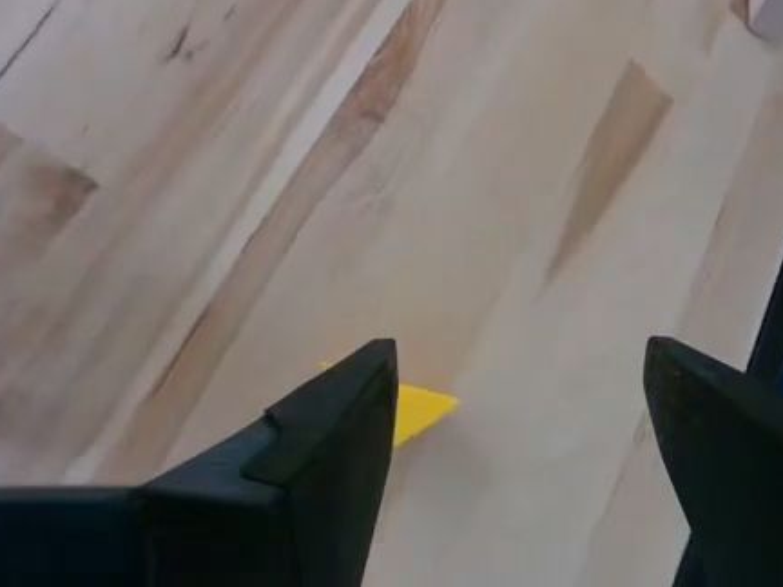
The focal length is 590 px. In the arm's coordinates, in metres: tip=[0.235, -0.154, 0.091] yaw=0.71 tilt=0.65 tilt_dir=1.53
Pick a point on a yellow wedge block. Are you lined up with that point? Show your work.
Yellow wedge block: at (425, 406)
Spot straight below the gripper: (364, 351)
Offset right in the image ≈ 0.010 m
Offset up in the image ≈ -0.016 m
Image right, in the arm's axes = (cos(yaw), sin(yaw)) = (cos(0.71), sin(0.71)) = (0.758, 0.652)
Image up, in the arm's axes = (-sin(yaw), cos(yaw)) = (-0.652, 0.758)
Move = offset right · image right + offset up · image up = 0.010 · (0.758, 0.652) + (-0.016) · (-0.652, 0.758) = (0.018, -0.006) m
Target = tip + move = (0.235, -0.154) + (0.018, -0.006) = (0.253, -0.160) m
Length of the move = √(0.018² + (-0.006)²) = 0.019 m
Lined up (within 0.02 m)? 0.019 < 0.02, so yes
